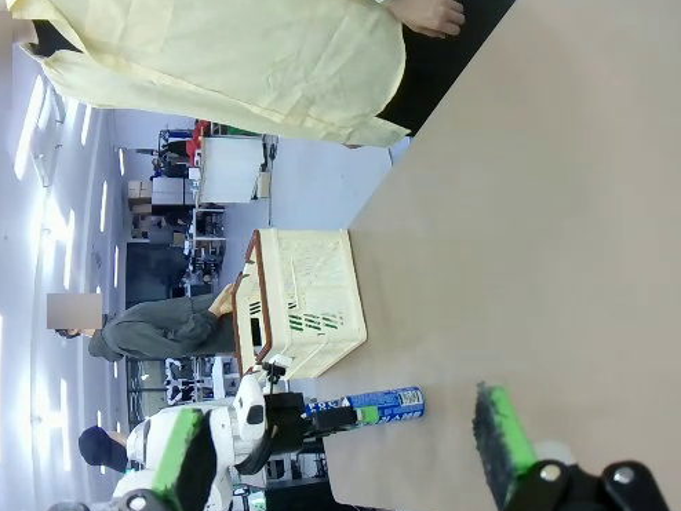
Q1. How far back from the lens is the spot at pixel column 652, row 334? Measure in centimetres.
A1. 43.7 centimetres.

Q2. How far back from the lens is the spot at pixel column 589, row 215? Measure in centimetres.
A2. 54.7 centimetres.

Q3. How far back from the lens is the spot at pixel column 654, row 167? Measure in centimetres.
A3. 43.9 centimetres.

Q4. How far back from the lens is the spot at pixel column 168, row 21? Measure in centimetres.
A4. 67.0 centimetres.

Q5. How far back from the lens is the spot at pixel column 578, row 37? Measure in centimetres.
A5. 54.7 centimetres.

